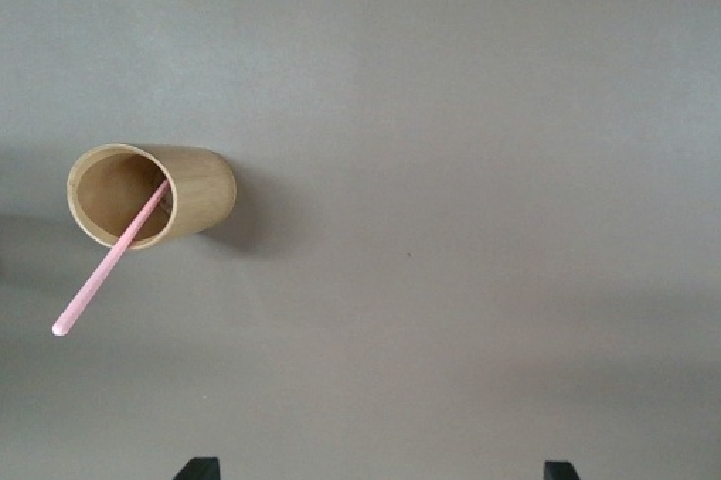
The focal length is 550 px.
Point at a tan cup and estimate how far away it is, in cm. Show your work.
Position in the image: (114, 179)
Edges: (68, 196), (234, 196)
Apparent size = 234 - 68 = 166 px
Physical size ≈ 13.6 cm
Depth = focal length * physical size / apparent size = 550 * 13.6 / 166 = 45.1 cm
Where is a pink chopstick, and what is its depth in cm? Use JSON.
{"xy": [63, 324], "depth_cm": 34.4}
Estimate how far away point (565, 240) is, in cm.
52.9
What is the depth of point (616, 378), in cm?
55.7
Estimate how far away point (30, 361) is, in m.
0.568
